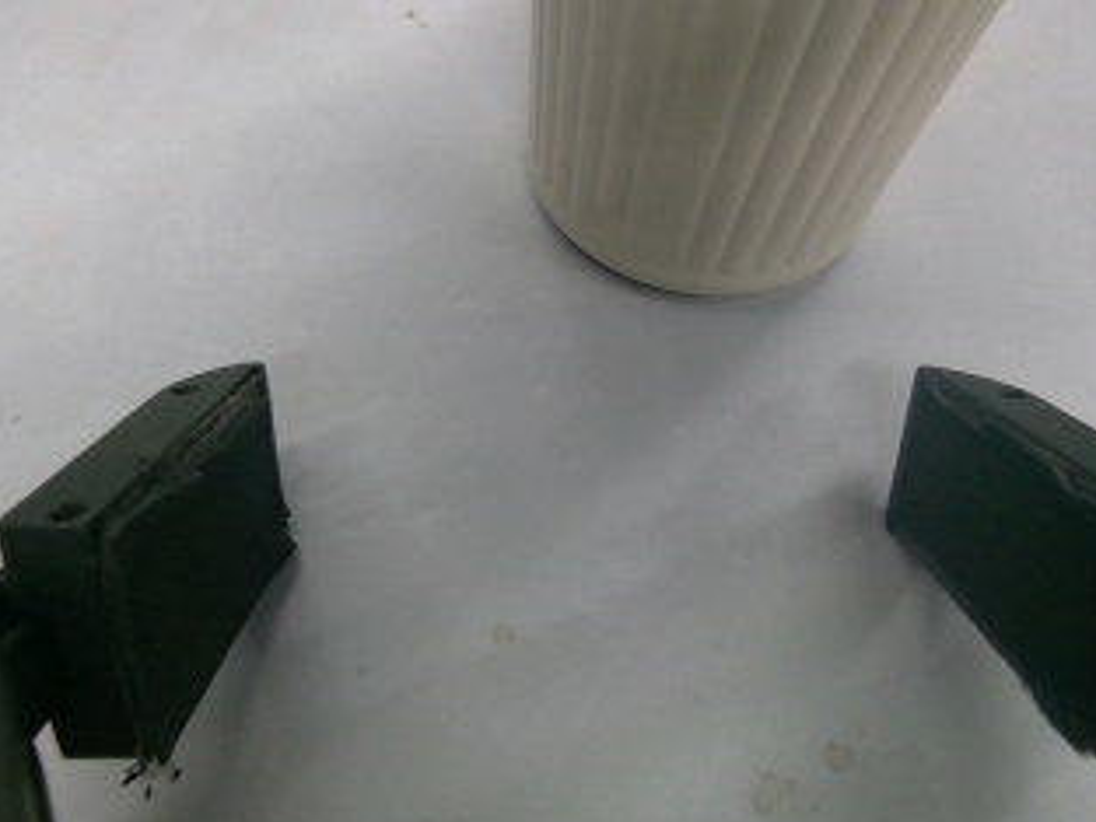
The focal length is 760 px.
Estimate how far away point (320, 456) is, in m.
0.11
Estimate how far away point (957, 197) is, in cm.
13.0
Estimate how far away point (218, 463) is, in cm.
7.6
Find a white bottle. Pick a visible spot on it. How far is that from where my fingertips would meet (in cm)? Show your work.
Where the fingertips would meet: at (608, 463), depth: about 11.2 cm
White bottle: at (726, 117), depth: about 8.8 cm
Ahead = object depth - fingertip depth = 8.8 - 11.2 = -2.4 cm
Right of the fingertips: about 1.2 cm
Down from the fingertips: about -4.2 cm
Distance = sqrt(ahead^2 + right^2 + down^2) = sqrt((-2.4)^2 + 1.2^2 + (-4.2)^2) = 5.0 cm
